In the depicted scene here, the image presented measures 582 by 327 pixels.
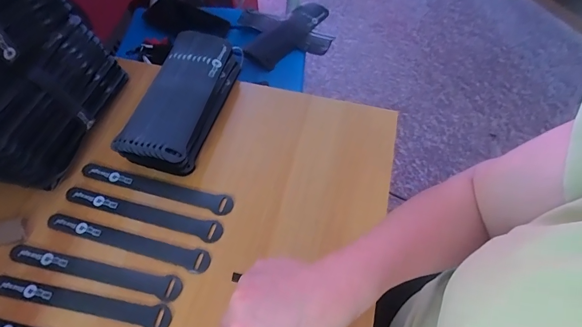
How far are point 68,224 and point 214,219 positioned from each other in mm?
180

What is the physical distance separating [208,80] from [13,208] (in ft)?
0.984

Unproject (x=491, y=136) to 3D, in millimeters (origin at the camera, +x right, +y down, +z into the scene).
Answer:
(812, -109, 1360)

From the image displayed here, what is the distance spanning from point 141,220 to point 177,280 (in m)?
0.090

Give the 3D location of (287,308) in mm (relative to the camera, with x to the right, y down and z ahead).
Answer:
(-3, 104, 243)

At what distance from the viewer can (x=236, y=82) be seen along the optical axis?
0.541 m

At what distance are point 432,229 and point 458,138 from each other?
3.680ft

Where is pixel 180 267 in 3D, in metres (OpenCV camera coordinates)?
(-0.126, 0.119, 0.383)

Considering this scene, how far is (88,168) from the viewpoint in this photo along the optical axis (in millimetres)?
453

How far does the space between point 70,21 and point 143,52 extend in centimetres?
22.9

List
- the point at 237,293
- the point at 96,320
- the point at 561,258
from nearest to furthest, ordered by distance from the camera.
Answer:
the point at 561,258 → the point at 237,293 → the point at 96,320

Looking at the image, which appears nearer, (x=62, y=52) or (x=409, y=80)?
(x=62, y=52)

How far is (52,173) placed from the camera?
1.378 ft

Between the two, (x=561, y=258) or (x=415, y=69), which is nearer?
(x=561, y=258)

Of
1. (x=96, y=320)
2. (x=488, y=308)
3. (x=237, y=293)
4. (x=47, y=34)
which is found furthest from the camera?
(x=47, y=34)

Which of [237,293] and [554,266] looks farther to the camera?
[237,293]

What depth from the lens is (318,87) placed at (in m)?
1.368

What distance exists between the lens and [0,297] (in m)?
0.373

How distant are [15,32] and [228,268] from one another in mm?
362

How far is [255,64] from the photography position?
0.679 m

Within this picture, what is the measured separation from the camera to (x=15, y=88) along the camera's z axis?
1.262 ft

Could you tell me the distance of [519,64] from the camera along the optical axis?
1.981 meters

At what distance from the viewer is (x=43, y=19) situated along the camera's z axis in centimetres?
41.9
